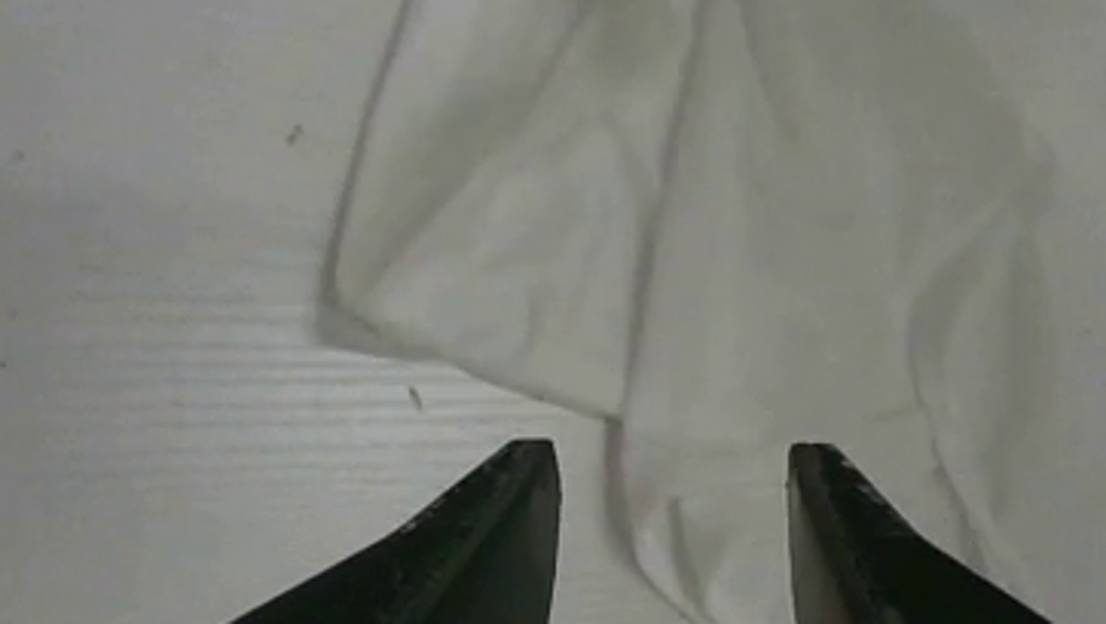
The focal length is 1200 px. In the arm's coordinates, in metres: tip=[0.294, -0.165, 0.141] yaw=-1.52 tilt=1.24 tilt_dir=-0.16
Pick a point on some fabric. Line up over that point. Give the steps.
Fabric: pixel (704, 182)
Going straight down, the gripper lands at: (370, 570)
Gap right in the picture: about 0.081 m
Gap up in the picture: about 0.107 m
Picture right, in the arm's axes = (cos(yaw), sin(yaw)) = (cos(-1.52), sin(-1.52)) = (0.051, -0.999)
Picture up, in the arm's axes = (-sin(yaw), cos(yaw)) = (0.999, 0.051)
Move = gap right * picture right + gap up * picture up = 0.081 * (0.051, -0.999) + 0.107 * (0.999, 0.051) = (0.111, -0.075) m
Target = tip + move = (0.294, -0.165) + (0.111, -0.075) = (0.405, -0.240) m
Length of the move = sqrt(0.111^2 + (-0.075)^2) = 0.134 m
Already lined up (within 0.02 m)? 0.134 >= 0.02, so no
